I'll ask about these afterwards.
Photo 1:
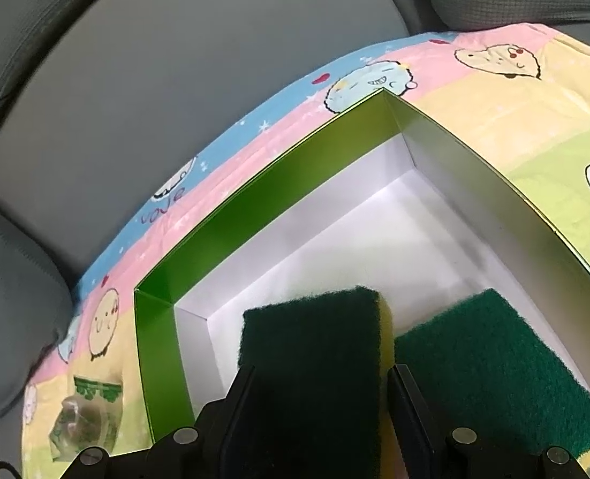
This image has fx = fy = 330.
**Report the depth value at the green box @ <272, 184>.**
Relative to the camera, the green box @ <272, 184> sits at a depth of 18.7 cm.

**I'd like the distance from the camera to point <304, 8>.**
Point <304, 8> sits 37.9 cm from the camera.

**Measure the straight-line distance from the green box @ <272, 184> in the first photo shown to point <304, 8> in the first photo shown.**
As the crow flies, the green box @ <272, 184> in the first photo shown to point <304, 8> in the first photo shown is 35.1 cm.

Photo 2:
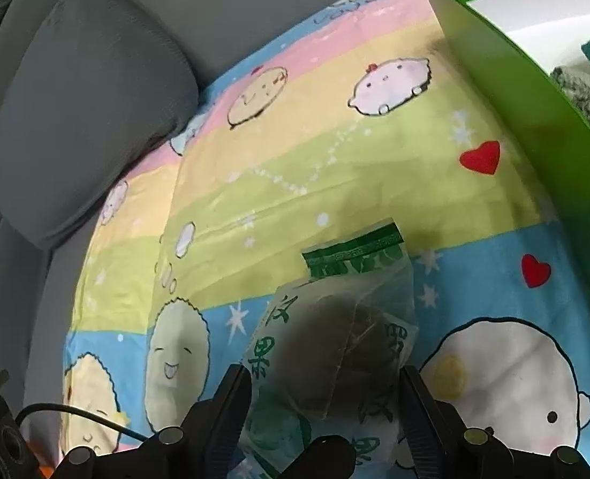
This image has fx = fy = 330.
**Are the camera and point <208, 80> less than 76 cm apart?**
Yes

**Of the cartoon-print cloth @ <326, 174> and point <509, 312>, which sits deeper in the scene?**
Of the cartoon-print cloth @ <326, 174> and point <509, 312>, the one farther from the camera is the cartoon-print cloth @ <326, 174>.

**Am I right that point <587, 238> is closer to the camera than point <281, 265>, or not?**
Yes

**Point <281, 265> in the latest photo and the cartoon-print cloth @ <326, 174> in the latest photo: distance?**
A straight line from point <281, 265> in the latest photo to the cartoon-print cloth @ <326, 174> in the latest photo would be 6.9 cm long.

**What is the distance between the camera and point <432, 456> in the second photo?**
The camera depth at point <432, 456> in the second photo is 6.6 cm.

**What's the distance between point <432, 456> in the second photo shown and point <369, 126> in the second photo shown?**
The straight-line distance between point <432, 456> in the second photo shown and point <369, 126> in the second photo shown is 20.5 cm.

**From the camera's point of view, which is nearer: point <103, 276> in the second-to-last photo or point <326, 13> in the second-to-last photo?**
Of point <326, 13> in the second-to-last photo and point <103, 276> in the second-to-last photo, the one nearer the lens is point <326, 13> in the second-to-last photo.

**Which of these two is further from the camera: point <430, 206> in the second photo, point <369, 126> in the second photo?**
Between point <430, 206> in the second photo and point <369, 126> in the second photo, the greater distance from the camera belongs to point <369, 126> in the second photo.

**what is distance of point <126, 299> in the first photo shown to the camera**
The distance from the camera to point <126, 299> in the first photo shown is 37.3 cm.

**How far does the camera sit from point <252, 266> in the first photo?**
Relative to the camera, point <252, 266> in the first photo sits at a depth of 22.6 cm.

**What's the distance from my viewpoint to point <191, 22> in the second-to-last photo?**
The estimated depth of point <191, 22> in the second-to-last photo from the camera is 36.9 cm.

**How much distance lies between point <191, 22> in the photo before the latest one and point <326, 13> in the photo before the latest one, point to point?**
Between point <191, 22> in the photo before the latest one and point <326, 13> in the photo before the latest one, the distance is 18.2 cm.

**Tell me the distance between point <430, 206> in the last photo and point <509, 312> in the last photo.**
The distance of point <430, 206> in the last photo from point <509, 312> in the last photo is about 6.9 cm.

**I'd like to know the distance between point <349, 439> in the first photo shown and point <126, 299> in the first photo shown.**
Between point <349, 439> in the first photo shown and point <126, 299> in the first photo shown, the distance is 36.3 cm.

